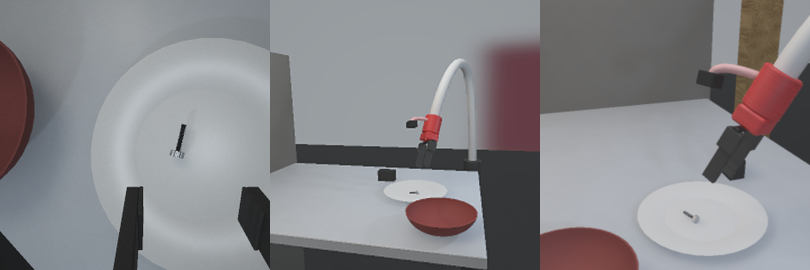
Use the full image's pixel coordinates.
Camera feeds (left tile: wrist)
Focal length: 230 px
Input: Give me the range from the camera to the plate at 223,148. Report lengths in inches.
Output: 8.7
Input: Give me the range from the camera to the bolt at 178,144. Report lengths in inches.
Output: 8.9
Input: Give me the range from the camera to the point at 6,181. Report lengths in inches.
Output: 12.2
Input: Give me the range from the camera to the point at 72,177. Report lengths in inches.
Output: 10.9
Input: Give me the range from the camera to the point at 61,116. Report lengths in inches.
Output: 11.4
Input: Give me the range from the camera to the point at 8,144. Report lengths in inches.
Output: 12.1
